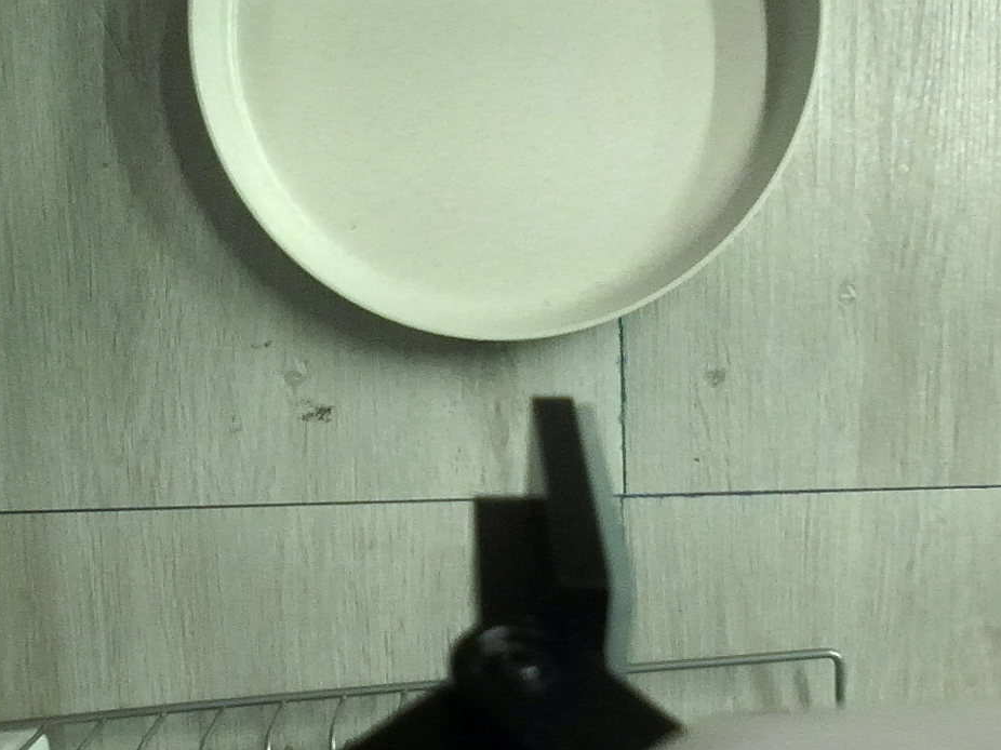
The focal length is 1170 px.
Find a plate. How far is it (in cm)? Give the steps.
Position in the image: (502, 85)
Endpoints: (199, 104), (805, 104)
Size in the image = 805 - 199 = 606 px
True size ≈ 24.2 cm
Distance from the camera = focal length · true size / size in the image = 1170 · 24.2 / 606 = 46.7 cm
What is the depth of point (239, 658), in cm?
51.5
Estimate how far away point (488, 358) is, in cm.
49.6
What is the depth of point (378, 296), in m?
0.480
